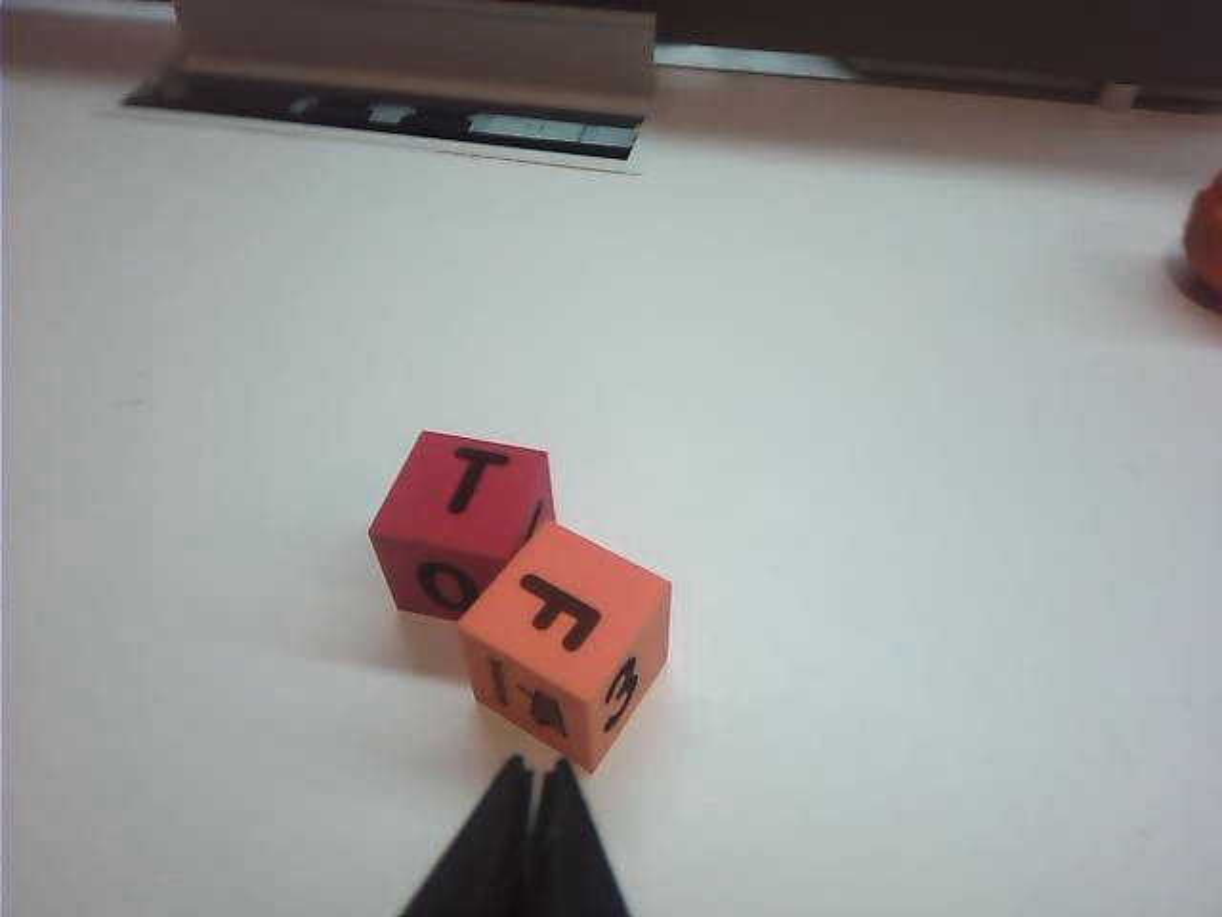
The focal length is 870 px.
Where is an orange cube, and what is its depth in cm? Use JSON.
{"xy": [566, 646], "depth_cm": 26.9}
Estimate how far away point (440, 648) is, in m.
0.33
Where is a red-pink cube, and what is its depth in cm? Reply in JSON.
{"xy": [455, 522], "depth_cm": 30.2}
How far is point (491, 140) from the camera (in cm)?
58.4
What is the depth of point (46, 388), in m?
0.42
